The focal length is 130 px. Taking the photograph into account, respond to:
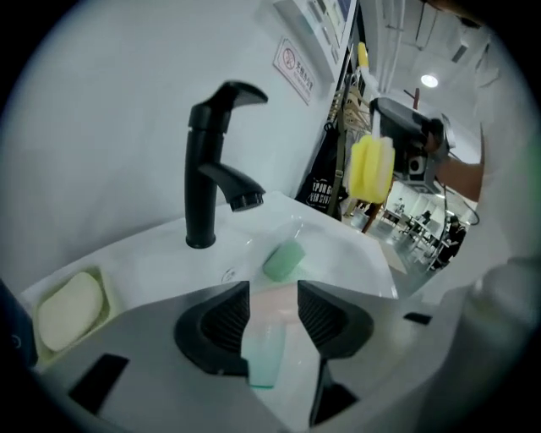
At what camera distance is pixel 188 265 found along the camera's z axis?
14.9 cm

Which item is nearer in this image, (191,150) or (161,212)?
(191,150)

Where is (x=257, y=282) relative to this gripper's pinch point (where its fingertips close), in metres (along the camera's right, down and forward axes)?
(-0.042, 0.091, 0.148)

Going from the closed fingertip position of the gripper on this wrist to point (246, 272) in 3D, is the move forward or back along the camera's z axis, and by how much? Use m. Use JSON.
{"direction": "forward", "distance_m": 0.118}

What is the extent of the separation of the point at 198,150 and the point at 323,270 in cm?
38.1

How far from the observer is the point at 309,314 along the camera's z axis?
7.6 centimetres

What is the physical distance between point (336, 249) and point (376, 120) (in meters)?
0.306

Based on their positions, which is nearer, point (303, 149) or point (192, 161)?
point (192, 161)

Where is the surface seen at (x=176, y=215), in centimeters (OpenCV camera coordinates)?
(-19.3, -0.3, 21.8)

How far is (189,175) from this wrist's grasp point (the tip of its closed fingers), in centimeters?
14.8

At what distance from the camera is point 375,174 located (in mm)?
127

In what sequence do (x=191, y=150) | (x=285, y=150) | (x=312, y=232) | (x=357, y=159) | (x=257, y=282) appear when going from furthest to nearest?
(x=285, y=150) > (x=312, y=232) > (x=257, y=282) > (x=357, y=159) > (x=191, y=150)

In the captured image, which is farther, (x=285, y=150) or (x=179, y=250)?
(x=285, y=150)

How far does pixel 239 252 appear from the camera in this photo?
200 millimetres

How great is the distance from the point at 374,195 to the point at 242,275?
241mm

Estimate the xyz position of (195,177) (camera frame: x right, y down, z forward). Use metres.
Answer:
(-0.089, -0.046, 0.130)

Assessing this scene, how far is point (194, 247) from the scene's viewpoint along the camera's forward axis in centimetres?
17.3

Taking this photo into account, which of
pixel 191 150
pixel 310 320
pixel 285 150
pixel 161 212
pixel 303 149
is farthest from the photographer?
pixel 303 149

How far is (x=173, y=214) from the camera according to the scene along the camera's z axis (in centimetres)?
21.2

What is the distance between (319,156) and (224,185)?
1.940ft

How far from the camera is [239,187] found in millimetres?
87

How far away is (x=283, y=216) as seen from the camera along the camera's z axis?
13.24 inches

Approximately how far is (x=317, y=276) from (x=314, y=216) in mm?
181

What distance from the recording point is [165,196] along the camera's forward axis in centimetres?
18.5

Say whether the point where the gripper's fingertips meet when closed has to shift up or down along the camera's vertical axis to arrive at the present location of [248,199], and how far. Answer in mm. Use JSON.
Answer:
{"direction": "up", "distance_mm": 66}

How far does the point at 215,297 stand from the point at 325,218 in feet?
1.301

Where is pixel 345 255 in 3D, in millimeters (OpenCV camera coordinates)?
(196, 106, 311)
